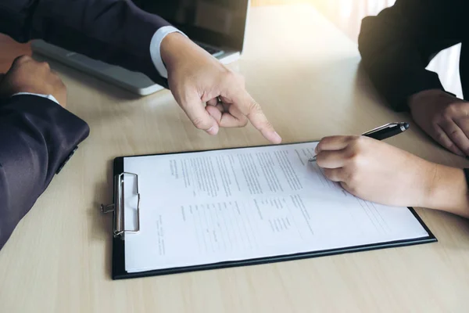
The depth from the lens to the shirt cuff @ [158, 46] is 77.4 centimeters.
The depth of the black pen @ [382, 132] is 71.2 centimeters.
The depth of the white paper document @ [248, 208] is 64.1 centimeters.
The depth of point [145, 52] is 78.4 centimeters.
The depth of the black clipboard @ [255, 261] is 58.9 centimeters.
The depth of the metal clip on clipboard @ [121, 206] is 63.4 centimeters.
